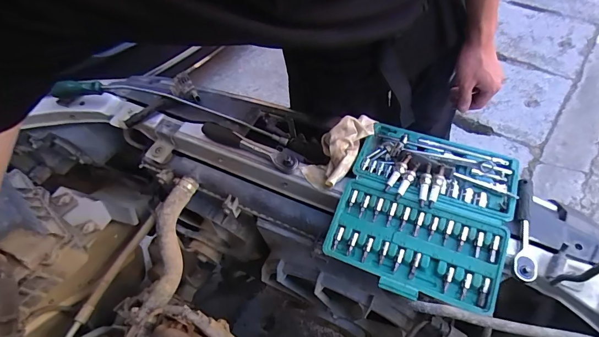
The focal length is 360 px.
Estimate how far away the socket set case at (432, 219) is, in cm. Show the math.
Edges: (338, 200), (507, 246)
Physical size across the line of sight ≈ 26.1 cm
Apparent size = √((507 − 338)² + (246 − 200)²) = 175 px
Distance = focal length × physical size / apparent size = 360 × 26.1 / 175 = 53.7 cm
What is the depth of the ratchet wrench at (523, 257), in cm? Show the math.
Edges: (525, 179), (525, 282)
Physical size across the line of sight ≈ 14.2 cm
Apparent size = 282 − 179 = 103 px
Distance = focal length × physical size / apparent size = 360 × 14.2 / 103 = 49.6 cm
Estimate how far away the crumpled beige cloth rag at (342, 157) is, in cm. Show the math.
Edges: (365, 115), (311, 185)
Physical size across the line of sight ≈ 14.6 cm
Apparent size = √((365 − 311)² + (185 − 115)²) = 88 px
Distance = focal length × physical size / apparent size = 360 × 14.6 / 88 = 59.7 cm
